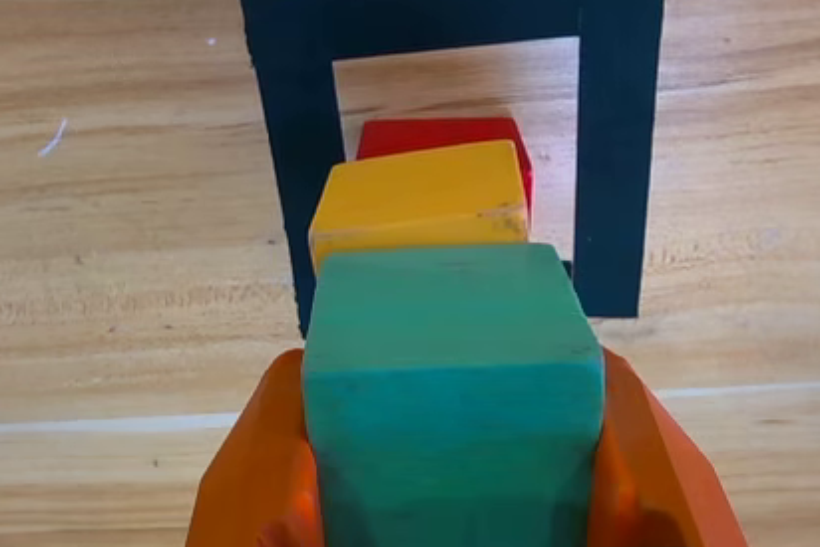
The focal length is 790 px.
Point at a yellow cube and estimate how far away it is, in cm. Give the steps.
Pixel: (456, 193)
Edges: (316, 215), (521, 189)
Span in the image = √((521 - 316)² + (215 - 189)²) = 207 px
Actual span ≈ 3.8 cm
Depth = focal length · actual span / span in the image = 790 · 3.8 / 207 = 14.5 cm
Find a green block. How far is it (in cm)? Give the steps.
Pixel: (456, 359)
Edges: (307, 419), (603, 402)
Span in the image = √((603 - 307)² + (419 - 402)²) = 296 px
Actual span ≈ 4.2 cm
Depth = focal length · actual span / span in the image = 790 · 4.2 / 296 = 11.2 cm
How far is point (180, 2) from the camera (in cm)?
19.3
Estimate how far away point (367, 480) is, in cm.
11.6
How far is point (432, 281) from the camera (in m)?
0.128
